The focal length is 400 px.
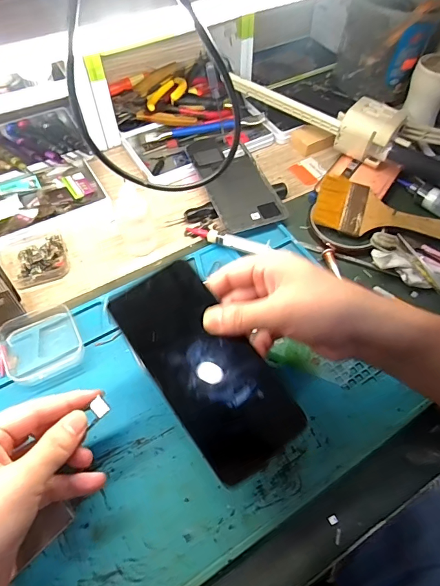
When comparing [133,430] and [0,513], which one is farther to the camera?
[133,430]

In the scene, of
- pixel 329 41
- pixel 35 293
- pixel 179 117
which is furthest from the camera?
pixel 329 41

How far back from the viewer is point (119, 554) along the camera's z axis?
282 millimetres

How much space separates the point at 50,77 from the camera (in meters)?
0.439

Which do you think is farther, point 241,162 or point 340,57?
point 340,57

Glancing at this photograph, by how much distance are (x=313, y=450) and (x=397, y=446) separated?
0.222 feet

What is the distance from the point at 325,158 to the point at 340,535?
1.389 feet

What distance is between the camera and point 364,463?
1.026 feet

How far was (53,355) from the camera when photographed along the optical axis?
1.181 ft

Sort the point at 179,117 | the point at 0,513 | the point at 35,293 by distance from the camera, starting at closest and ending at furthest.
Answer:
the point at 0,513 < the point at 35,293 < the point at 179,117

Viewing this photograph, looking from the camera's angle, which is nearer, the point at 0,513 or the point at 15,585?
the point at 0,513

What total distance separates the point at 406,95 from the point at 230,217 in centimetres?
32.2

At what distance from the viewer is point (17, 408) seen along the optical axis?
27.8 cm

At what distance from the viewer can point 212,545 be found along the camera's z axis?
0.284 m

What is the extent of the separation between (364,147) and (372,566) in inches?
20.60

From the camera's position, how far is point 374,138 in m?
0.457

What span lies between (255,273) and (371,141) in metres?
0.272

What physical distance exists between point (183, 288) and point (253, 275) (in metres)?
0.056

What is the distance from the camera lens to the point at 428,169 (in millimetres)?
460

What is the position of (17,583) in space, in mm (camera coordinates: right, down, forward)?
(-135, 194, 273)

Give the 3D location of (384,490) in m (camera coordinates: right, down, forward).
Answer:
(0.126, 0.151, 0.305)

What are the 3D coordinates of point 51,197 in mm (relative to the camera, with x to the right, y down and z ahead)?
(-195, -111, 472)

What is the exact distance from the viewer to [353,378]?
35.2 centimetres
